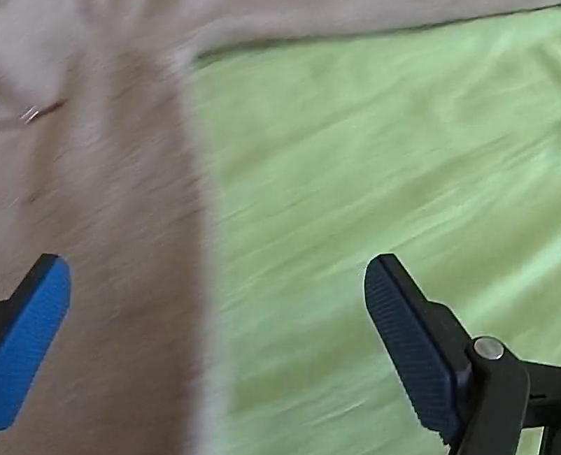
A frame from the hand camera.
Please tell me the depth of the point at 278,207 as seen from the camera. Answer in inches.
Around 7.1 in
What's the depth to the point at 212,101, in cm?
Around 21.8 cm
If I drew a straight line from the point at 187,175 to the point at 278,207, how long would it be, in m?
Around 0.050 m
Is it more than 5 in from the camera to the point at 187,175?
Yes
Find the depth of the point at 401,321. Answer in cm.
Around 9.7 cm
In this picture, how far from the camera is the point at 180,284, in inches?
Around 7.0 in
